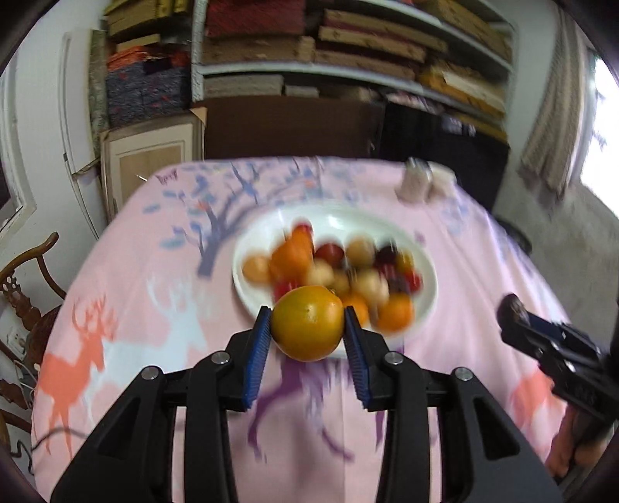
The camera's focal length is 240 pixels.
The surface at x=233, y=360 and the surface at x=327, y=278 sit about 0.184 m from each other.
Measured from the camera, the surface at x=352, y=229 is 0.372 m away.
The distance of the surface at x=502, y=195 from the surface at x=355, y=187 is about 1.456 m.
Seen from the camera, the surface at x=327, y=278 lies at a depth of 0.256 m.
